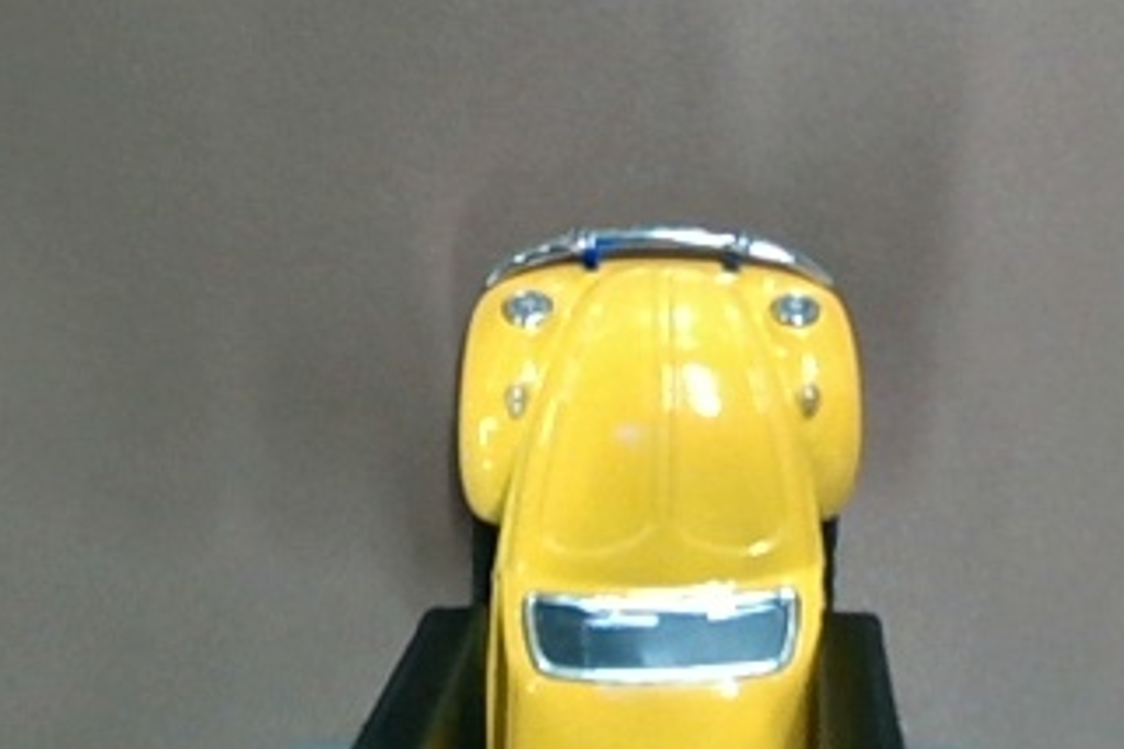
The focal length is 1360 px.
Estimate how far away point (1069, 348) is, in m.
0.176
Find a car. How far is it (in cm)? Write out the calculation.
Location: (656, 376)
Edges: (491, 628), (821, 628)
Size in the image = 821 − 491 = 330 px
Real size ≈ 3.5 cm
Distance from the camera = focal length × real size / size in the image = 1360 × 3.5 / 330 = 14.4 cm
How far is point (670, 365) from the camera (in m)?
0.148
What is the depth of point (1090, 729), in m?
0.180
